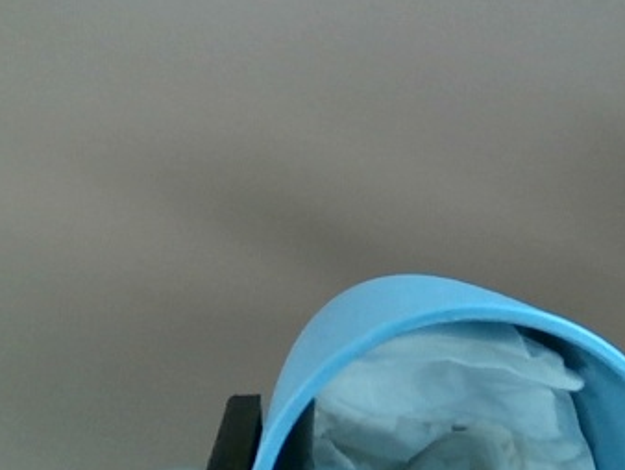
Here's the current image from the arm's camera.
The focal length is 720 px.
closer to viewer the surface at (585, 363) vs the surface at (213, 148): The surface at (585, 363).
lens-to-surface at (418, 365) distance: 159 millimetres.
the surface at (428, 123) depth from viewpoint: 469 millimetres.
the surface at (322, 293) depth estimate: 505 millimetres.
the surface at (19, 359) depth (from camera): 516 millimetres.
depth at the surface at (455, 108): 466 millimetres.
